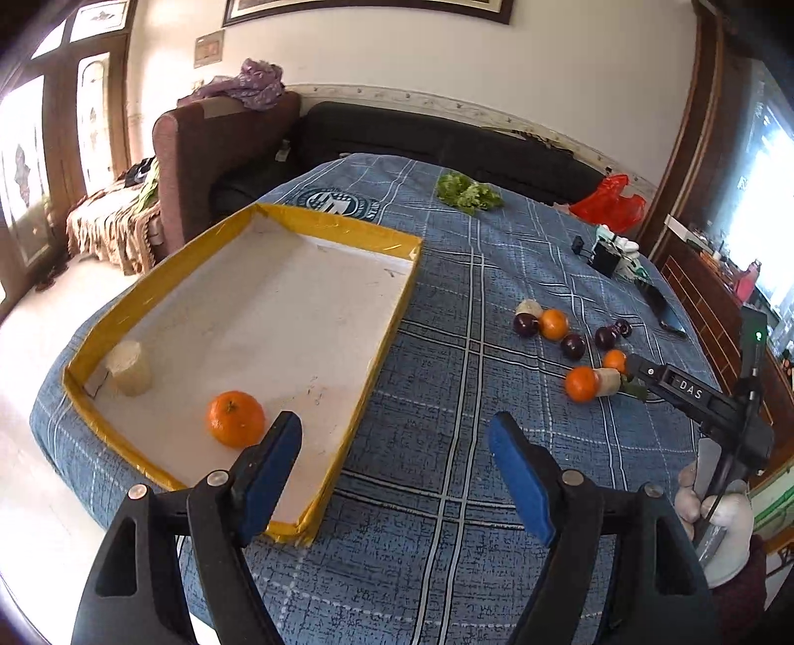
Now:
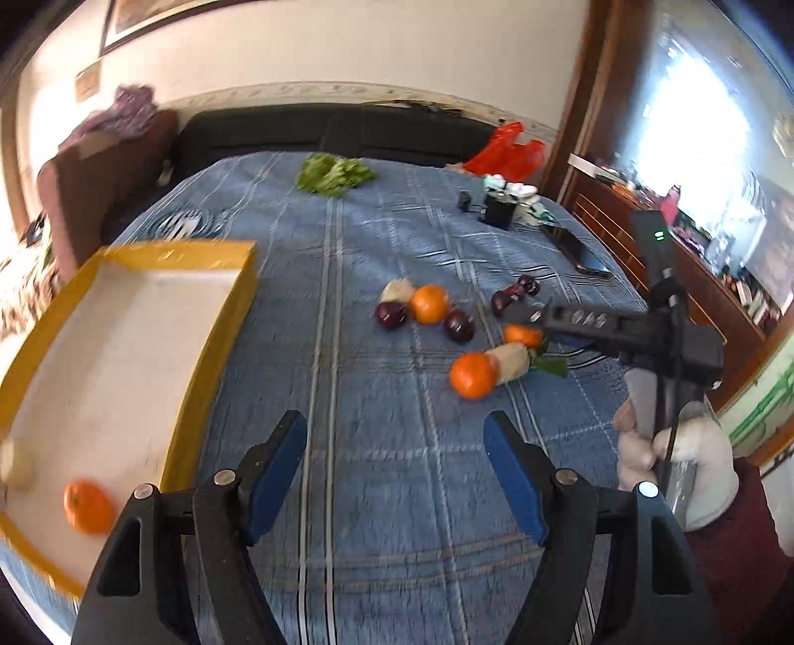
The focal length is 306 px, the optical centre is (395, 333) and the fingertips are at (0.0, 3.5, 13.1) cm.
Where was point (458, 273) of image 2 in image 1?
[572, 305]
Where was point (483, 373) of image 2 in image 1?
[590, 384]
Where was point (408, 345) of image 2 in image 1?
[535, 351]
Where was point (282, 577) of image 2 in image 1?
[425, 505]
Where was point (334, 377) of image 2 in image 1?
[481, 361]
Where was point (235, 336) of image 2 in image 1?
[404, 312]
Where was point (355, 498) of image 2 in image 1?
[490, 455]
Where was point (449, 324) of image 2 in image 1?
[566, 343]
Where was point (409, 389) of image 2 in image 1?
[535, 384]
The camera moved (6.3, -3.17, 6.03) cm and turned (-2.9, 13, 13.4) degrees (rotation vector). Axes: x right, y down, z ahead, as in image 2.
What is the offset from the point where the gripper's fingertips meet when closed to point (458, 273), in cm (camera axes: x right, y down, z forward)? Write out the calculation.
In image 1: (572, 305)
Lens distortion: too large to triangulate
Estimated depth ~ 34.2 cm
Right of the camera ~ 7.2 cm
Down from the camera ~ -7.0 cm
From the fingertips = (right, down, depth) - fingertips = (7.2, -7.0, 34.2) - (0.0, 3.5, 13.1) = (7.2, -10.5, 21.1) cm
Between the fingers? no
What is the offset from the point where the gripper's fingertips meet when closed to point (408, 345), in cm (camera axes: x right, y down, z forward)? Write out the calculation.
In image 1: (535, 351)
Lens distortion: too large to triangulate
Estimated depth ~ 25.3 cm
Right of the camera = (x - centre x) * depth / focal length = (408 - 395) * 25.3 / 306 = 1.1 cm
Down from the camera = (y - centre y) * depth / focal length = (345 - 333) * 25.3 / 306 = 1.0 cm
From the fingertips = (right, down, depth) - fingertips = (1.1, 1.0, 25.3) - (0.0, 3.5, 13.1) = (1.1, -2.5, 12.2) cm
Between the fingers? no
